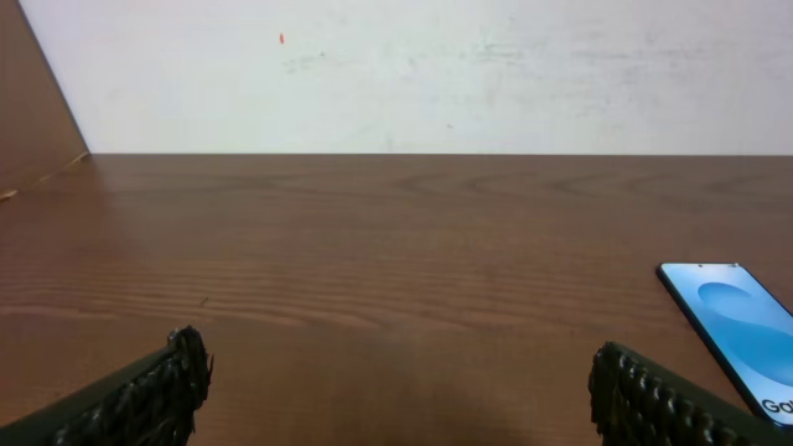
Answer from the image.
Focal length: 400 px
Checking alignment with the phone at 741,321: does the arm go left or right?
Hmm, right.
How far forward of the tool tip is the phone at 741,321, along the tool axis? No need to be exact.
Approx. 17 cm.
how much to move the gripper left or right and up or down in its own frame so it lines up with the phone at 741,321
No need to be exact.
It's 27 cm to the right and 13 cm down.
